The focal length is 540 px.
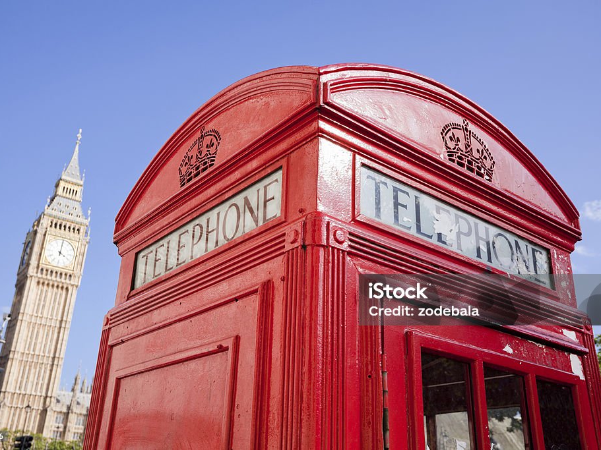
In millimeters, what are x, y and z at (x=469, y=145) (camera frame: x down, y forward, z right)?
(-433, 2939, 915)

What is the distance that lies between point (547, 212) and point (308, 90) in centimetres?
180

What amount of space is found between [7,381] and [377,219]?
69.8 m

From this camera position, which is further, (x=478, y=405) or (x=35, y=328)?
(x=35, y=328)

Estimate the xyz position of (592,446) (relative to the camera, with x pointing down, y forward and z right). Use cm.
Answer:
(109, 267, 143)

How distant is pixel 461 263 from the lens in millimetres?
2493

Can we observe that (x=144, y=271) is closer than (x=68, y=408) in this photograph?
Yes

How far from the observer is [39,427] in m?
59.9

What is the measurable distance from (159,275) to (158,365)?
588 mm

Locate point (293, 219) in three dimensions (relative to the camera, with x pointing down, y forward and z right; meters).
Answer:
(-0.02, 2.11, -0.03)

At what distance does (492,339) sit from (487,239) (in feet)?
1.81

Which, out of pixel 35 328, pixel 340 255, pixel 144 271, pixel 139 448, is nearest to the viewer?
pixel 340 255

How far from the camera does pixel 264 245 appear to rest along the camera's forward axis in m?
2.19

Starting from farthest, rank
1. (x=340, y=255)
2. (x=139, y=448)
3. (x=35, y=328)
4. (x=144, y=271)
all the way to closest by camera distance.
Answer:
1. (x=35, y=328)
2. (x=144, y=271)
3. (x=139, y=448)
4. (x=340, y=255)

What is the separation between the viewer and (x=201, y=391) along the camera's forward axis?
88.7 inches

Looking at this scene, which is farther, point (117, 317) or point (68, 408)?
point (68, 408)

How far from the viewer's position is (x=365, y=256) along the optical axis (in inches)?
82.0

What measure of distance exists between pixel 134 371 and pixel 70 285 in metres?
71.3

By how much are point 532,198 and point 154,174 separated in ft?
7.74

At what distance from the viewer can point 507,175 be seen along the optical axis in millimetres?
3125

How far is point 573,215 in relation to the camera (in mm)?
3504

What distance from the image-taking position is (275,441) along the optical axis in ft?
5.92

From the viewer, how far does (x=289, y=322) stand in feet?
6.30
